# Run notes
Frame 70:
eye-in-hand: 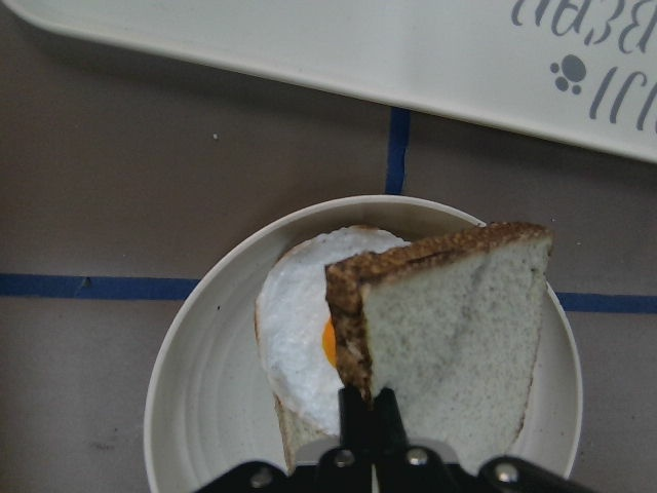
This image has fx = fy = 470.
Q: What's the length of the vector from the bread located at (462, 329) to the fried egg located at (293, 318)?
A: 6.9 centimetres
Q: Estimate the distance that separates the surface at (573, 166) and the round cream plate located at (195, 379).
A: 21.3 centimetres
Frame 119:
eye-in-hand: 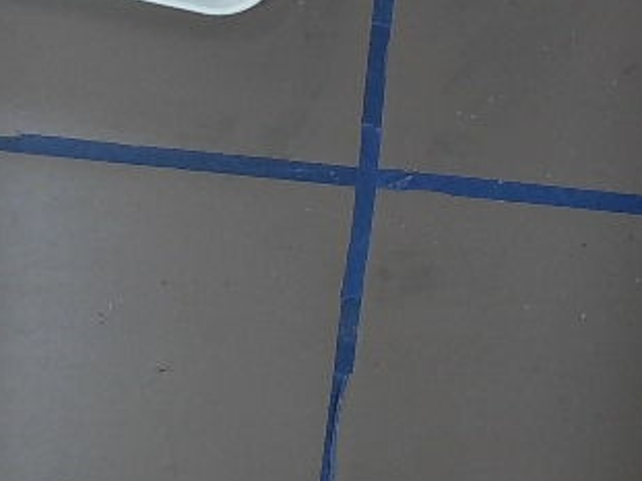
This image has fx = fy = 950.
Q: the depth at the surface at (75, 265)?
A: 48.3 centimetres
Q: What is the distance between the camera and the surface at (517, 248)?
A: 48.9 centimetres
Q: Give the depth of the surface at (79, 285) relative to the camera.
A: 48.5 centimetres
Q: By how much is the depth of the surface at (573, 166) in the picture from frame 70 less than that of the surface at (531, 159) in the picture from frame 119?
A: 23.4 centimetres
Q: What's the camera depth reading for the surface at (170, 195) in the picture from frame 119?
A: 47.9 centimetres
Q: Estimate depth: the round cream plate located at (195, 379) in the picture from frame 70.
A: 20.5 centimetres
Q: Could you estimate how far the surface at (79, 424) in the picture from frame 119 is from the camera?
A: 49.9 centimetres
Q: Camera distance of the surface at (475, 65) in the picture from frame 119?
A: 47.2 centimetres
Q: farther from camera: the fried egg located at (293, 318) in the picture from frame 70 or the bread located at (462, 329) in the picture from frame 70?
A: the fried egg
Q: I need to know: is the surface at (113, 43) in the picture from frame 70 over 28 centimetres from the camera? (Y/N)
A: N
